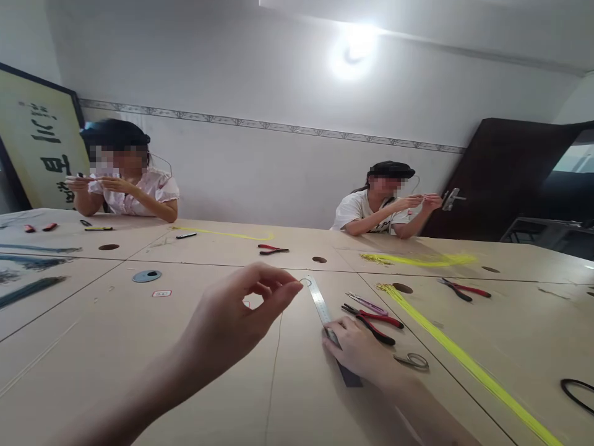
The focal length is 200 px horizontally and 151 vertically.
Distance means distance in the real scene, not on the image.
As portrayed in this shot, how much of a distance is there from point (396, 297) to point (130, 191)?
102.3 centimetres

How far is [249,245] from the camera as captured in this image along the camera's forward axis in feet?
2.482

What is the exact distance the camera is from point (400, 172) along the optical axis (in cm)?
110.4

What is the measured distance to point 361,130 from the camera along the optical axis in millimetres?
1946

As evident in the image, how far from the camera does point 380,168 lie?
110.4 cm

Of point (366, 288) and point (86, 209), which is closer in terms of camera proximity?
point (366, 288)

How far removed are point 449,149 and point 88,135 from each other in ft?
9.050

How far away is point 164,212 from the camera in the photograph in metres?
0.864

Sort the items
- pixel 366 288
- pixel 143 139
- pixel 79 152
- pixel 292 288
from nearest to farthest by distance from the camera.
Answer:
pixel 292 288
pixel 366 288
pixel 143 139
pixel 79 152

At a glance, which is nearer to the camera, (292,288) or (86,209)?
(292,288)

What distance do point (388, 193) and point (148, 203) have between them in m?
1.213

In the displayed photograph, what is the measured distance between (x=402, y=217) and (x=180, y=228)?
4.121 feet

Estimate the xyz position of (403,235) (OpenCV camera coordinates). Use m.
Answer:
(0.563, 0.088, 1.113)

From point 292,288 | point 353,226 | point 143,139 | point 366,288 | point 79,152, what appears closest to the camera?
point 292,288

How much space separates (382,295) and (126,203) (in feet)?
3.962

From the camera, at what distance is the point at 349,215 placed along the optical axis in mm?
1167

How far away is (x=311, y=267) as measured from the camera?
0.652 m

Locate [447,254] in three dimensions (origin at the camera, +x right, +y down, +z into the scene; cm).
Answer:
(71.4, 19.9, 102.2)

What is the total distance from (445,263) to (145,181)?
1.435 meters

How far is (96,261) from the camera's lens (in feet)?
1.682

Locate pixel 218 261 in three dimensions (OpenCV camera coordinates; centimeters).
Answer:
(-25.5, 16.6, 60.2)

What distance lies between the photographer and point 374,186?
1.121 m
